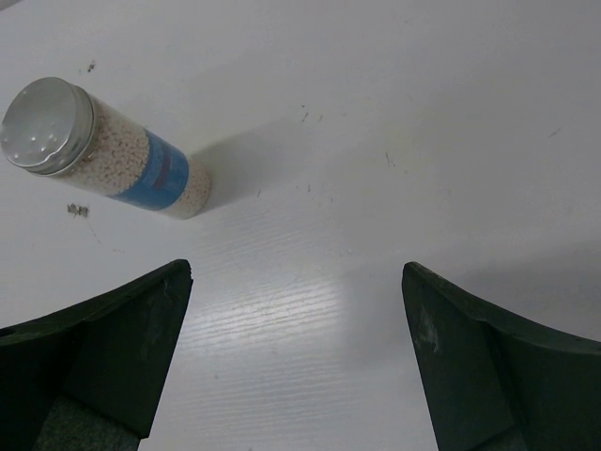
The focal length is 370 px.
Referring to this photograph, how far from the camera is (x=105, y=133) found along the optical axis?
22.6 centimetres

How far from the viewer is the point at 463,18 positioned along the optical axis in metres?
0.309

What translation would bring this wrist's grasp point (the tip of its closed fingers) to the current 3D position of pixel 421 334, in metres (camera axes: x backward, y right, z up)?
(0.026, 0.044, -0.019)

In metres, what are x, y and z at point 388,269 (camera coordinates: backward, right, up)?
(-0.288, 0.062, -0.036)

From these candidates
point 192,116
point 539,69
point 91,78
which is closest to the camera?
point 539,69

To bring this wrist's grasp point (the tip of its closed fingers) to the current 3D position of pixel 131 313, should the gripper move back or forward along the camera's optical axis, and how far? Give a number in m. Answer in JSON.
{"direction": "back", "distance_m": 0.045}

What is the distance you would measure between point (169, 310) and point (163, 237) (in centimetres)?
23.7

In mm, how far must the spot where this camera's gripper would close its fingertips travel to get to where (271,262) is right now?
169

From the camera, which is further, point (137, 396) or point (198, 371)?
point (198, 371)

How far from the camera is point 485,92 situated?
0.293 m

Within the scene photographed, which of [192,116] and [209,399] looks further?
[192,116]

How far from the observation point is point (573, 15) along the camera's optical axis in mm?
286

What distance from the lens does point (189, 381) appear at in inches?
12.42

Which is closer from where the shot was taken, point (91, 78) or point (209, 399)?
point (209, 399)

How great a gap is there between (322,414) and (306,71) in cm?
29.3

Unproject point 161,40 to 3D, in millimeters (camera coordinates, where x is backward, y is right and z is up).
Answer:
(-397, -160, 198)

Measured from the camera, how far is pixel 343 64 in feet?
1.089

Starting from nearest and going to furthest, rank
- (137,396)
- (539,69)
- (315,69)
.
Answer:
(137,396), (539,69), (315,69)

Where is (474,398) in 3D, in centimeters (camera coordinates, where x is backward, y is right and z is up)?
(-8.1, 3.7, -3.9)

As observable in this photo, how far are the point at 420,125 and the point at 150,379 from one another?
26.8cm

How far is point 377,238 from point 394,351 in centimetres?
8.7

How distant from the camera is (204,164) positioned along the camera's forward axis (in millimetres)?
352

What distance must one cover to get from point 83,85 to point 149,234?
0.207m

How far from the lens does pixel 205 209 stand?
34.2 cm

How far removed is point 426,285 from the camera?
0.384 ft

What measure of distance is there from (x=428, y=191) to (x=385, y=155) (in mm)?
46

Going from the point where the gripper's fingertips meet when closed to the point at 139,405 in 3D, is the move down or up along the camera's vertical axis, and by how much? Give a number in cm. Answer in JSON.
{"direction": "down", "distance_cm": 3.5}
